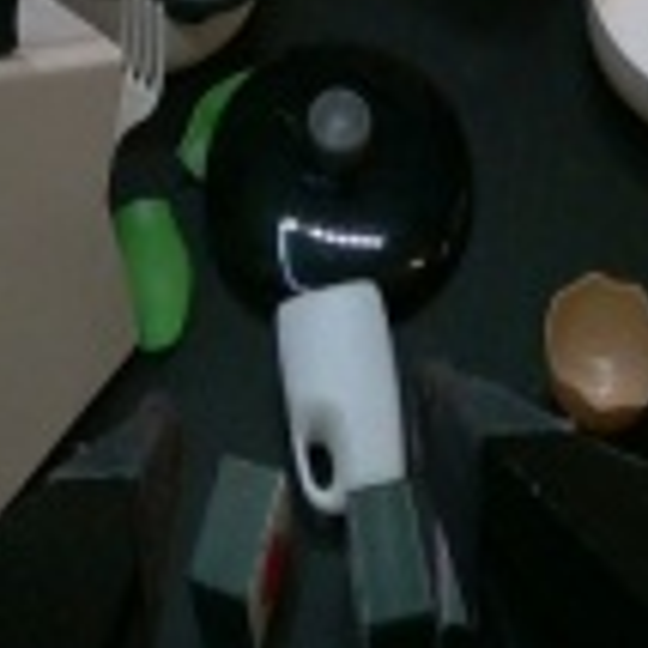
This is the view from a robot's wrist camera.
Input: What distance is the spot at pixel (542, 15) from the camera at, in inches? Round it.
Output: ~19 in
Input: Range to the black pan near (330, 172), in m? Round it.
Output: ~0.39 m
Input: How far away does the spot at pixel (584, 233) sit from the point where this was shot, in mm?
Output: ~408 mm
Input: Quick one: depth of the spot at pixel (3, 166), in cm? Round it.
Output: ~27 cm
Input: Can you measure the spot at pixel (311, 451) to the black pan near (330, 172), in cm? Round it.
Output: ~9 cm
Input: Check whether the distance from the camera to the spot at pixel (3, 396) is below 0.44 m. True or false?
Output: true
